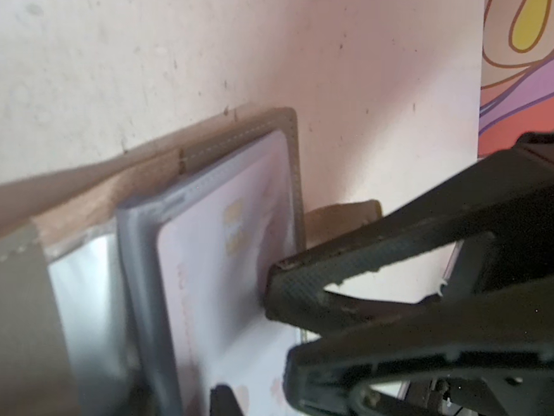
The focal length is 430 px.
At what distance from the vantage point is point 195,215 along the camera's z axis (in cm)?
8.9

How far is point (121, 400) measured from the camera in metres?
0.09

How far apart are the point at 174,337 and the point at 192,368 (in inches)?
0.42

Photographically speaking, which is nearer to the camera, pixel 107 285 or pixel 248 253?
pixel 107 285

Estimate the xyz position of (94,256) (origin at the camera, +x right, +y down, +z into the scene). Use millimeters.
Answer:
(-36, 9, 80)

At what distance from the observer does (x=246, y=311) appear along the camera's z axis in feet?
0.38

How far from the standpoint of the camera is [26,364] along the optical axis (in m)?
0.07

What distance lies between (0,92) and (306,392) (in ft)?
0.27

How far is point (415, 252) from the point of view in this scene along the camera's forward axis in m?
0.12

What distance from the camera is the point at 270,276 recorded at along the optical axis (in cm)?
11.8

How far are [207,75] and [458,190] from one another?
7.3 cm

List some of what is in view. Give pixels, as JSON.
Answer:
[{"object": "clear sleeve", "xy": [142, 298]}]

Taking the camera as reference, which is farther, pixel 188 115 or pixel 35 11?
pixel 188 115

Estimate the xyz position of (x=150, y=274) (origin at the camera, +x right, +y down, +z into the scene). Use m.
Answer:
(-0.026, 0.012, 0.083)

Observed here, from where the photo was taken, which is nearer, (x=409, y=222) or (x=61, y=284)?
(x=61, y=284)

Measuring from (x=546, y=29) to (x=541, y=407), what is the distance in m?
0.58

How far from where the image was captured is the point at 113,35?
0.07 m

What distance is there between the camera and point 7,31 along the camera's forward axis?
5.6 centimetres
